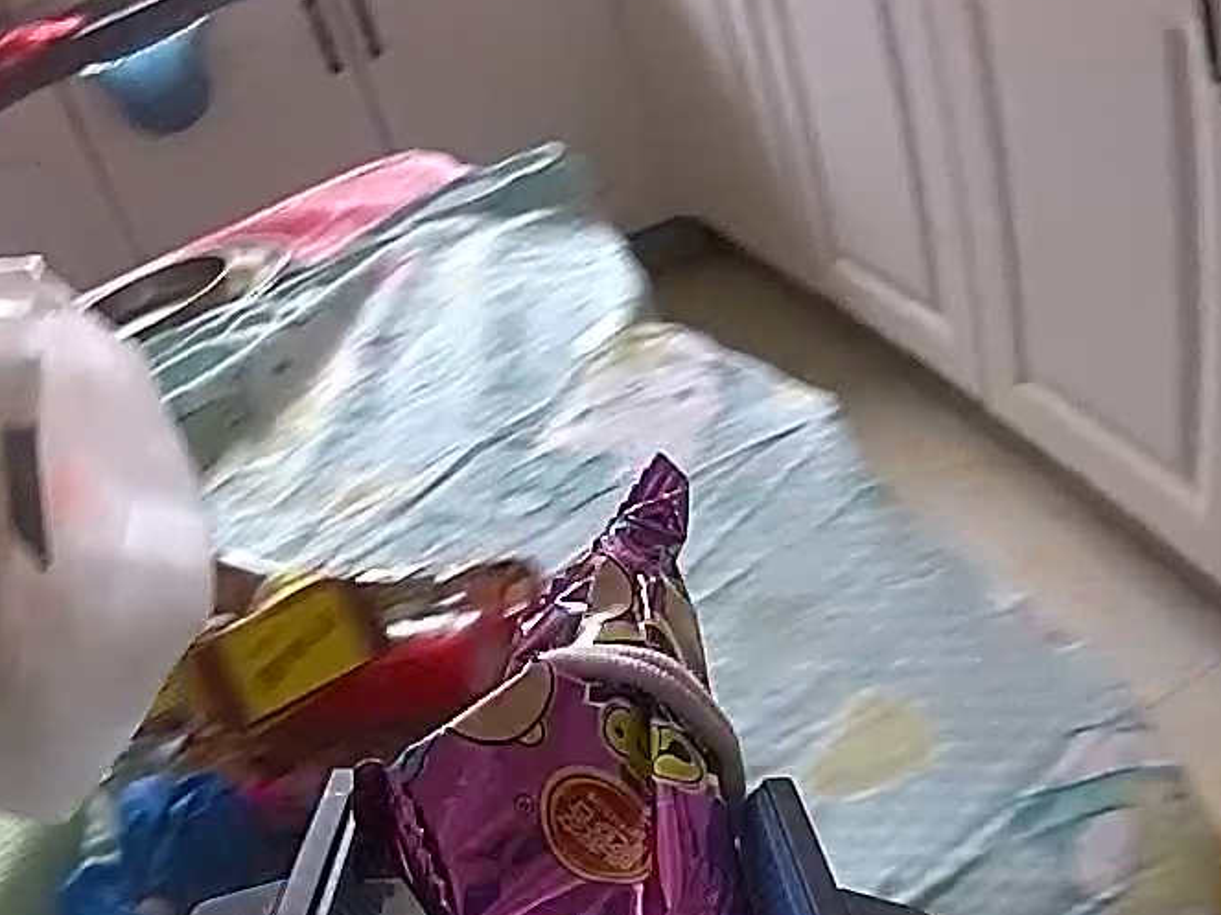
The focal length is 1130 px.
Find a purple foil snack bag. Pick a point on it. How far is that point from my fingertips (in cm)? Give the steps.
Where the fingertips would meet: at (572, 843), depth ≈ 12.9 cm
Purple foil snack bag: at (566, 822), depth ≈ 11.4 cm
Forward = object depth - fingertip depth = 11.4 - 12.9 = -1.5 cm
Right of the fingertips ≈ -0.1 cm
Down from the fingertips ≈ -0.7 cm
Distance = sqrt(forward^2 + right^2 + down^2) = sqrt((-1.5)^2 + (-0.1)^2 + (-0.7)^2) = 1.7 cm
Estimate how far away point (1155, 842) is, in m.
0.229
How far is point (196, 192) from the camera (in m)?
1.579
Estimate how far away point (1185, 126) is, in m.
0.681
